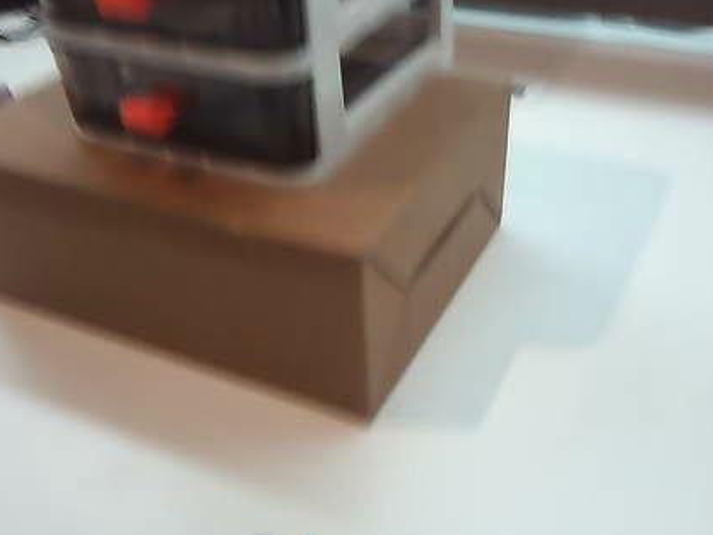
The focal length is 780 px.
When you look at this photo, can you tell me which of the two, the spot at pixel column 472, row 231 or the spot at pixel column 626, row 115, is positioned farther away from the camera that took it?

Looking at the spot at pixel column 472, row 231 and the spot at pixel column 626, row 115, the one further back is the spot at pixel column 626, row 115.

When you look at this photo, can you tell me which of the two, the spot at pixel column 703, row 96 or the spot at pixel column 190, row 199, is positioned farther away from the camera that took it?

Looking at the spot at pixel column 703, row 96 and the spot at pixel column 190, row 199, the one further back is the spot at pixel column 703, row 96.

So how far away from us is the spot at pixel column 146, row 359 in this picture?

The camera depth at the spot at pixel column 146, row 359 is 36.9 cm.

Is the spot at pixel column 115, row 380 less than 20 cm from the camera? Write 1 for yes and 0 for no.

0

Please compute the straight-line distance between the spot at pixel column 115, row 380 and the spot at pixel column 190, row 199.

From the spot at pixel column 115, row 380 to the spot at pixel column 190, row 199 it is 10.2 cm.

From the spot at pixel column 703, row 96, how far is the spot at pixel column 146, row 359?

The distance separating the spot at pixel column 703, row 96 and the spot at pixel column 146, row 359 is roughly 43.4 cm.

Please tell me the depth of the spot at pixel column 123, row 158 as seen from the camera.

Relative to the camera, the spot at pixel column 123, row 158 sits at a depth of 34.4 cm.

